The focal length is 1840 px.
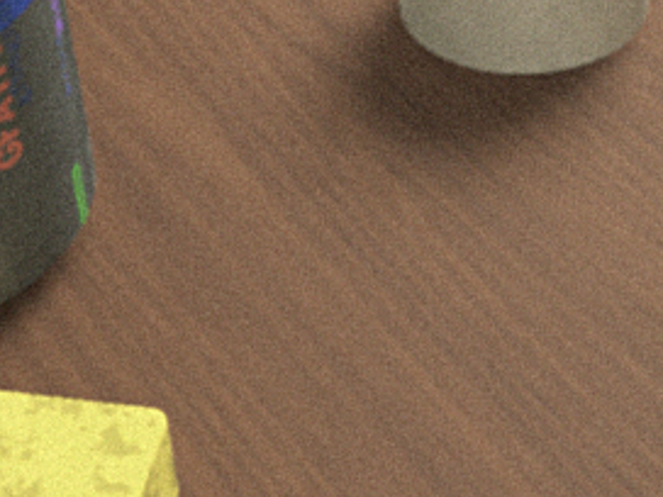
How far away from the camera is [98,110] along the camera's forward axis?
15.70 inches

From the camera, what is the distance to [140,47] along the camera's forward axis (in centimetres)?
41.6

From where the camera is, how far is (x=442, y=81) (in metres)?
0.399

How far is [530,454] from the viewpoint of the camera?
31.8cm
